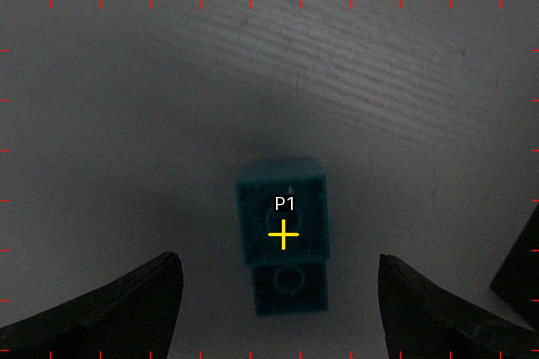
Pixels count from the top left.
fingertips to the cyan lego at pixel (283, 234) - 1 cm
